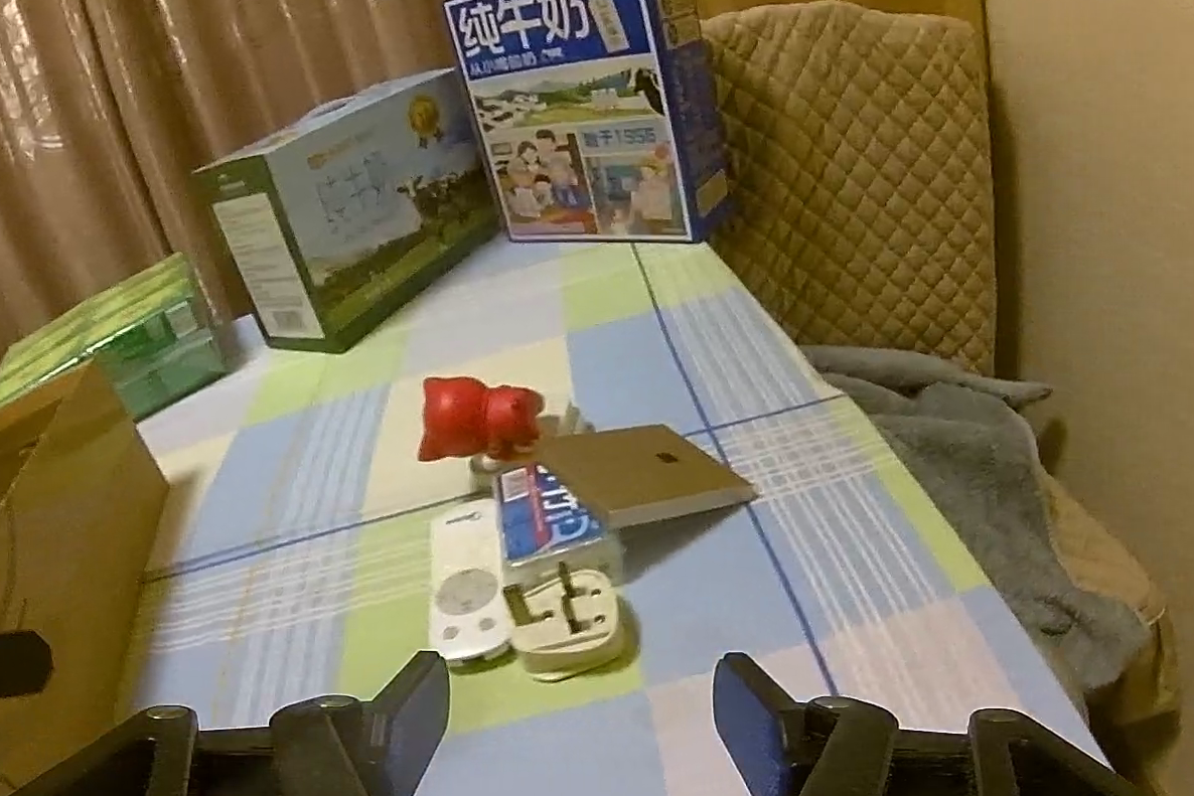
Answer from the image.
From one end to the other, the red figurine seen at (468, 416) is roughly 66 millimetres.
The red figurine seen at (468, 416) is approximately 42 millimetres in width.
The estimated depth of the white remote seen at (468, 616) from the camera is 355 millimetres.
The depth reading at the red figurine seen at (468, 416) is 416 millimetres.
